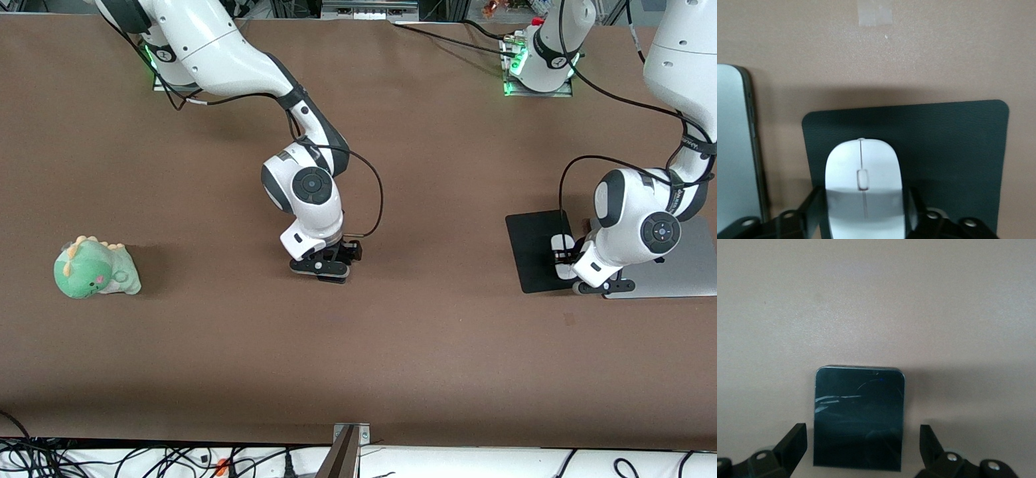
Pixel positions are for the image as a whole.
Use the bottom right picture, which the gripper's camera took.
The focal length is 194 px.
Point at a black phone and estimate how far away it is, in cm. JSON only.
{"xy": [858, 408], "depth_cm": 15.6}
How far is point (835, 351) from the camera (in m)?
0.170
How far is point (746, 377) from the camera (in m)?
0.174
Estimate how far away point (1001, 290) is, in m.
0.163
